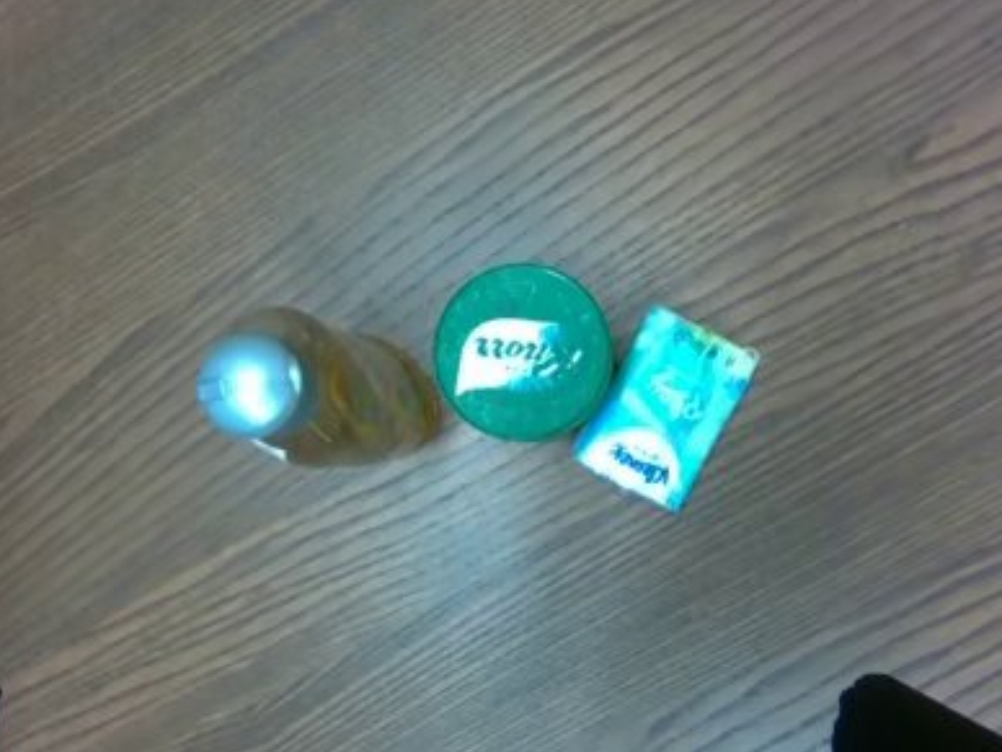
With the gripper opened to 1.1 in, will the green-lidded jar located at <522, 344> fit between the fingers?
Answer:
No.
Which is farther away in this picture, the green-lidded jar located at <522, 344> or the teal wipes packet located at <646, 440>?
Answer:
teal wipes packet
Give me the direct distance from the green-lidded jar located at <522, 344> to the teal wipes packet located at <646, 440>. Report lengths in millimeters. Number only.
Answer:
86
